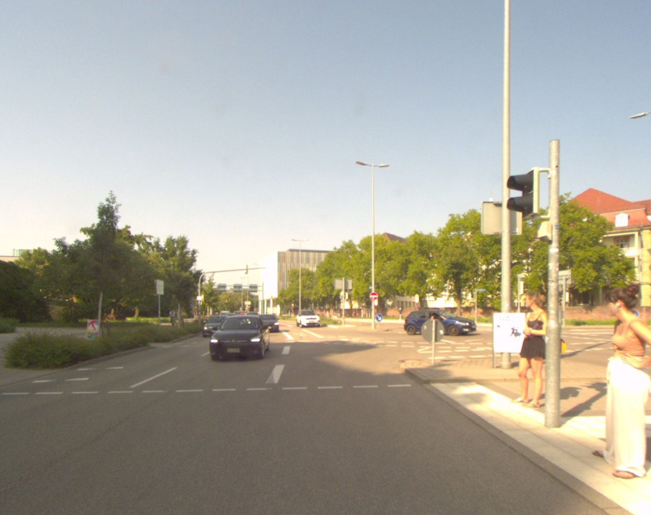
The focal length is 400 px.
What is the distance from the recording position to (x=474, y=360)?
1248 cm

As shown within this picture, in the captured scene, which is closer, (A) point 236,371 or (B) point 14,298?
(A) point 236,371

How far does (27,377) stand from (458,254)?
1957 inches

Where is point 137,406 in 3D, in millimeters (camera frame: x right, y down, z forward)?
(-3441, 2707, 6792)

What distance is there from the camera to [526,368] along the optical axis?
5887 millimetres

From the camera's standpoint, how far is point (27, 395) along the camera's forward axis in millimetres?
7862

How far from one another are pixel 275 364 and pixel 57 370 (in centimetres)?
621

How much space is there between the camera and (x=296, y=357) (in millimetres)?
13810

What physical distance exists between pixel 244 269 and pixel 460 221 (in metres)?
45.4

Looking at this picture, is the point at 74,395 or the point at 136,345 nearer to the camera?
the point at 74,395

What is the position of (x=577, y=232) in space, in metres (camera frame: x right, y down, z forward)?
(35.40, -3.09, 60.75)

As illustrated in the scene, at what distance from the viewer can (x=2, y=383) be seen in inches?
354

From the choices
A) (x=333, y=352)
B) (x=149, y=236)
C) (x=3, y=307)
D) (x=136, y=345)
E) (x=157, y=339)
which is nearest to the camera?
(x=333, y=352)

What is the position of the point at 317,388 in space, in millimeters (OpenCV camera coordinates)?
(-198, 2785, 8232)

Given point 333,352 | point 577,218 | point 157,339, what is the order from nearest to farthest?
point 333,352 < point 157,339 < point 577,218

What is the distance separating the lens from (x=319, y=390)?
806 centimetres

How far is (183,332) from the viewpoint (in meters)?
24.4

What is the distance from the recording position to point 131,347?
51.5 ft

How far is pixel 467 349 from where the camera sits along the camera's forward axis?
15.5 meters

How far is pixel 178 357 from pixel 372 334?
1359 centimetres

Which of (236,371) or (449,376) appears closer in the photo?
(449,376)

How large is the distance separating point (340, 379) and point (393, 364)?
9.28ft

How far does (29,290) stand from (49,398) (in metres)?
35.7
